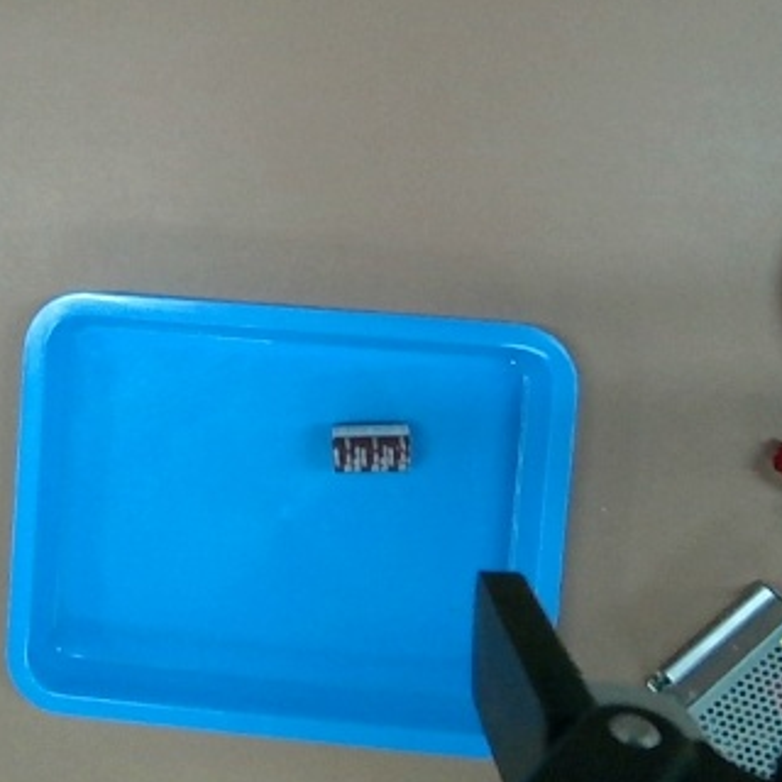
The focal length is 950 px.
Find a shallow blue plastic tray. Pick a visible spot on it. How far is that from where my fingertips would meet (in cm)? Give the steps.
Where the fingertips would meet: pixel (195, 625), depth: about 16.4 cm
Shallow blue plastic tray: pixel (211, 580), depth: about 60.5 cm
Ahead = object depth - fingertip depth = 60.5 - 16.4 = 44.1 cm
Right of the fingertips: about -1.7 cm
Down from the fingertips: about 13.8 cm
Total distance = sqrt(ahead^2 + right^2 + down^2) = sqrt(44.1^2 + (-1.7)^2 + 13.8^2) = 46.2 cm
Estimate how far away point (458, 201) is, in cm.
59.3
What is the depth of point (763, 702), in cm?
55.6
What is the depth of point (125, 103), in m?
0.60
